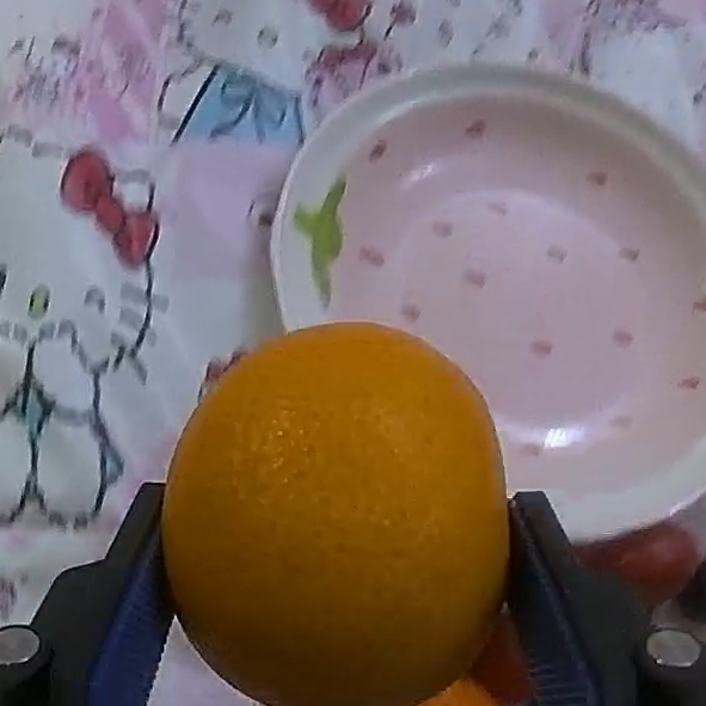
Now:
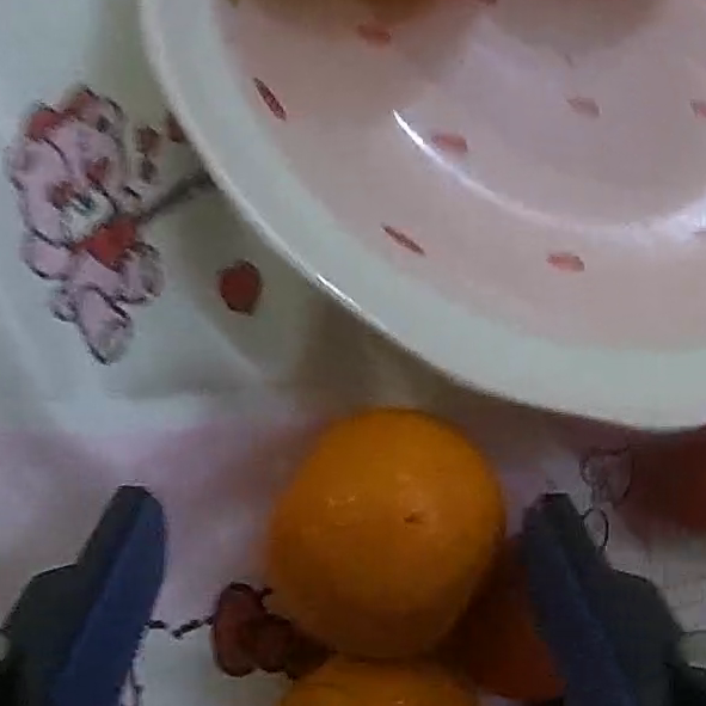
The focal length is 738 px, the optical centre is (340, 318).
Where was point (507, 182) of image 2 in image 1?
[493, 401]
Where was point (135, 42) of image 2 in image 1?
[269, 323]
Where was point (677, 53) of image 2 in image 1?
[603, 302]
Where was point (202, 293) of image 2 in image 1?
hidden
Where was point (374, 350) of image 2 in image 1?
hidden
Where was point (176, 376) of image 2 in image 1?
hidden
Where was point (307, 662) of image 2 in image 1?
hidden
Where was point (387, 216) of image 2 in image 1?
hidden
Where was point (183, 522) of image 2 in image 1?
hidden
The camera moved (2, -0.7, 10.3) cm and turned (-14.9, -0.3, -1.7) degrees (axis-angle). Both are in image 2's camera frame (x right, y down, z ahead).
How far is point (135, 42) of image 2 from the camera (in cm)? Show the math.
Match in image 1: (269, 323)
Lens distortion: too large to triangulate
Depth by eye ≈ 14.1 cm
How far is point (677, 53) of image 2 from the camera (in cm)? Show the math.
Match in image 1: (603, 302)
Lens distortion: too large to triangulate
Depth by eye ≈ 17.0 cm
